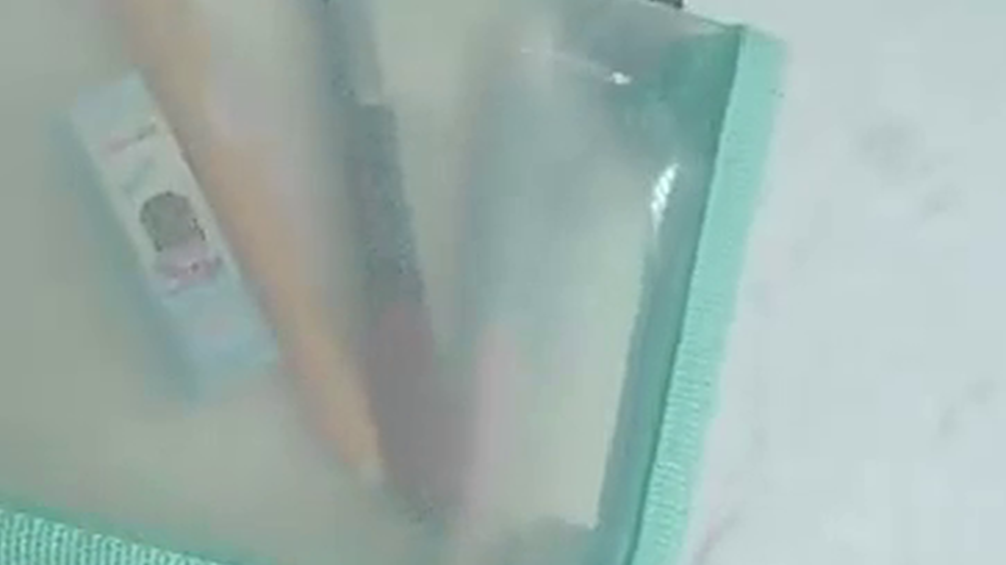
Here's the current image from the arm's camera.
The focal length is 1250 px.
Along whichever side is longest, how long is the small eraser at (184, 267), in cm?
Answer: 6.1
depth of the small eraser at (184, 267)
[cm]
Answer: 23.4
